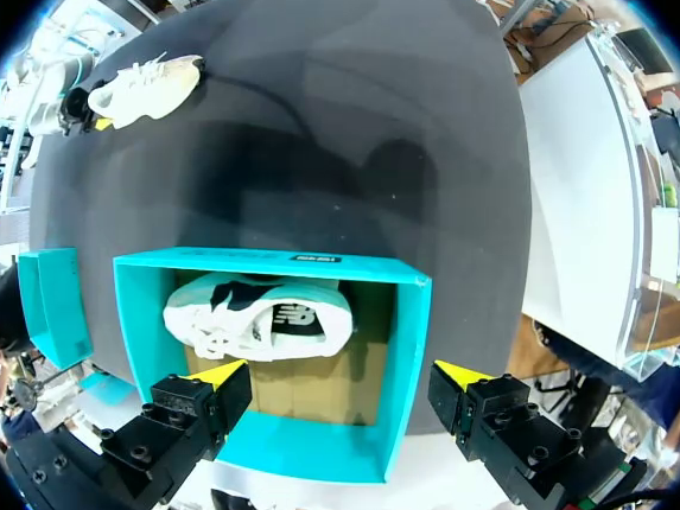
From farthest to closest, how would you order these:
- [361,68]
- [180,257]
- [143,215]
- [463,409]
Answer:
[143,215]
[361,68]
[180,257]
[463,409]

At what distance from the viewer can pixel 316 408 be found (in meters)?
0.369

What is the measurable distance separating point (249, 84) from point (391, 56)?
241mm

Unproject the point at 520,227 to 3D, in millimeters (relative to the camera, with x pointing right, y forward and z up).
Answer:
(298, 337, 51)

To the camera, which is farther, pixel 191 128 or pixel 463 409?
pixel 191 128

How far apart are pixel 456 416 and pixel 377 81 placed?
1.386 feet

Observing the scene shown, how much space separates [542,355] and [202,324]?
1.718 m

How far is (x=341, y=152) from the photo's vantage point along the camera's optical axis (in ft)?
1.114

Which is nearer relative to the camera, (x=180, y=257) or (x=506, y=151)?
(x=180, y=257)

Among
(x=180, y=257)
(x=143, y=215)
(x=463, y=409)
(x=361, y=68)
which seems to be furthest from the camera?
(x=143, y=215)

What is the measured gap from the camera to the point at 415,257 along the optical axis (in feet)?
1.144

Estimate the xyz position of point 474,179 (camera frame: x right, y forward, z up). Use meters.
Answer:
(0.204, 0.334, 0.118)

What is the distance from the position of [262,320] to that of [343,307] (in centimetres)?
9.1

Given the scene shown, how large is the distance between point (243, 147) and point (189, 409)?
0.372 m

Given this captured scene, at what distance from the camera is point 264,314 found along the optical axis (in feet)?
0.863

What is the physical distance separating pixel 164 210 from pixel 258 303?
275 millimetres

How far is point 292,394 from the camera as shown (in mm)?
368

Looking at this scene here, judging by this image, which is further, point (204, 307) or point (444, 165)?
point (444, 165)

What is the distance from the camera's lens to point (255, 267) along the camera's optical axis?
0.711 ft

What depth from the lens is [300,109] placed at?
33.6 centimetres

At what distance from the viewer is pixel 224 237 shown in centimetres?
35.7

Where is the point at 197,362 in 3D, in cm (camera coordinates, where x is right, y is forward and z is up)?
(-25.9, 37.1, -19.0)

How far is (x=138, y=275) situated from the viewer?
0.877ft
